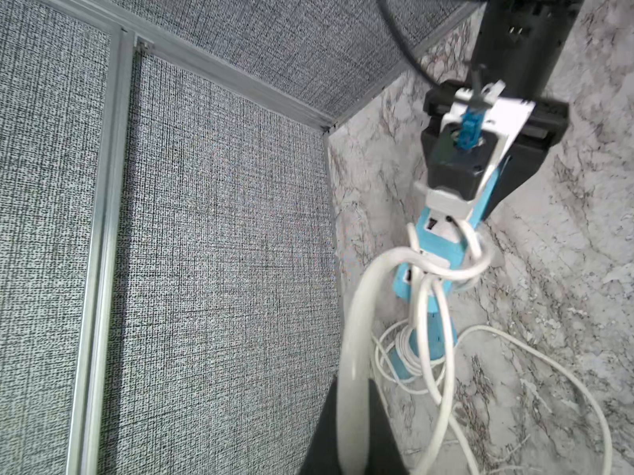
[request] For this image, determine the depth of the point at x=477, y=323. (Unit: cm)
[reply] 40.5
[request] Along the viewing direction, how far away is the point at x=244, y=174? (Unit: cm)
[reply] 64.2
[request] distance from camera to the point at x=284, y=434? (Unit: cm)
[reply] 56.3
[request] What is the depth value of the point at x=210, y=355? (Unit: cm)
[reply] 52.2
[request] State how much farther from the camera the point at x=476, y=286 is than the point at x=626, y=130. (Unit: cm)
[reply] 12.3
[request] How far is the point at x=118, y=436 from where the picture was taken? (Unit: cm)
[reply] 43.2
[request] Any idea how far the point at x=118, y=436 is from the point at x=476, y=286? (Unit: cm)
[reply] 59.6
